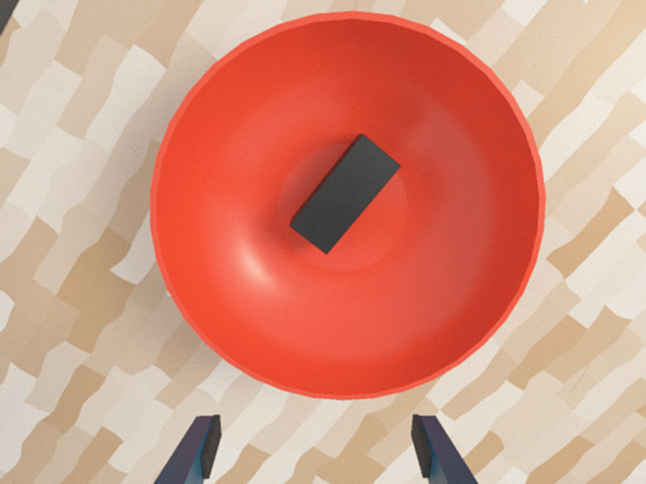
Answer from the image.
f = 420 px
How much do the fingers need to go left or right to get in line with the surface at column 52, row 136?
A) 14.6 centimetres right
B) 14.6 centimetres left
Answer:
B
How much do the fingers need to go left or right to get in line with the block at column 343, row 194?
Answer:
1.4 centimetres right
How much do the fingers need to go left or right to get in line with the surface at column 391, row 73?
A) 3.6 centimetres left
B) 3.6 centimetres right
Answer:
B
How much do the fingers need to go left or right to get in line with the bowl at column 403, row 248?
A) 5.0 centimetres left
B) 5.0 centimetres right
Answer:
B
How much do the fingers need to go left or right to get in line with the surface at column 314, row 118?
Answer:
0.1 centimetres left
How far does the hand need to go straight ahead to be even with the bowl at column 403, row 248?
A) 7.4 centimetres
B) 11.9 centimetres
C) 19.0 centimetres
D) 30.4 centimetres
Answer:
B
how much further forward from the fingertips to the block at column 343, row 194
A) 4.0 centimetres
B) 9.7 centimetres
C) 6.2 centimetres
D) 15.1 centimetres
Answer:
B
